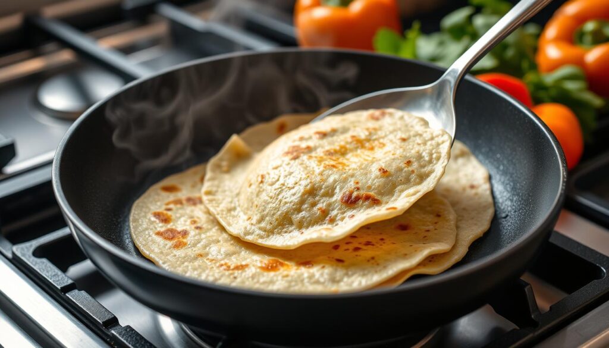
Q: how far the pan rim near [311, 296] from the burner cap near [75, 91]
Use millimeters.
A: 385
Q: Longest side of the pan rim — how long? Use millimeters.
A: 238
Q: Of the orange tomato near [563, 129] and the pan rim, which is a longer way from the camera?
A: orange tomato
Q: Calculate the distance from the orange tomato near [563, 129] to the cooked crepe near [281, 270]. Use millimeters.
A: 230
Q: Check the length of the cooked crepe near [281, 270]. Use millimeters.
A: 171
